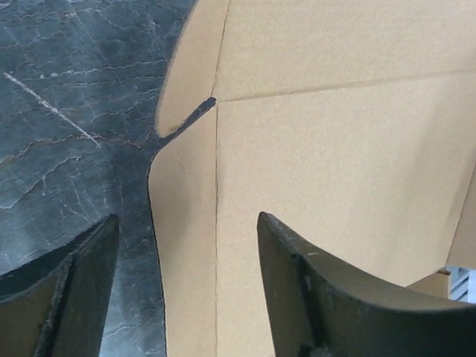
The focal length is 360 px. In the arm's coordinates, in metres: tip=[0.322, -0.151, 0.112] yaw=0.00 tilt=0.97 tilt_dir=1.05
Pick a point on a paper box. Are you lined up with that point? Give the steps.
Paper box: at (338, 67)
Spot straight below the gripper: (173, 214)
Offset right in the picture ~ 0.087 m
Offset up in the picture ~ 0.070 m
Picture right, in the arm's axes = (cos(yaw), sin(yaw)) = (cos(0.00), sin(0.00)) = (1.000, 0.000)
Picture up, in the arm's axes = (-sin(yaw), cos(yaw)) = (0.000, 1.000)
Move = offset right * picture right + offset up * picture up = 0.087 * (1.000, 0.000) + 0.070 * (0.000, 1.000) = (0.087, 0.070) m
New position = tip + move = (0.322, -0.151) + (0.087, 0.070) = (0.409, -0.081) m
Distance to move = sqrt(0.087**2 + 0.070**2) = 0.112 m
Lined up (within 0.02 m)? 0.112 >= 0.02, so no
